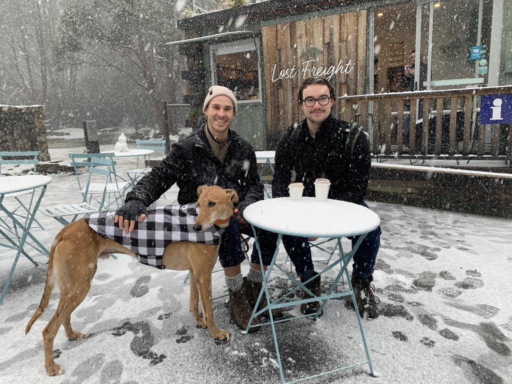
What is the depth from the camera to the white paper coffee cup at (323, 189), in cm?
217.0
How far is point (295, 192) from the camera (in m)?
2.21
